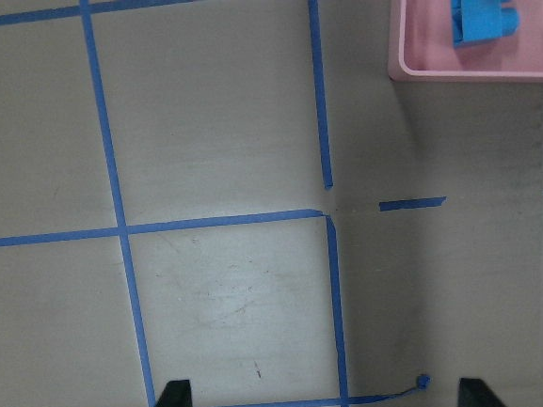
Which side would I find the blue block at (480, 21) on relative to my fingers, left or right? Right
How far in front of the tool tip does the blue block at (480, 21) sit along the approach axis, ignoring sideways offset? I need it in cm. 28.5 cm
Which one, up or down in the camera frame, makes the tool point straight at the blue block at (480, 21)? Up
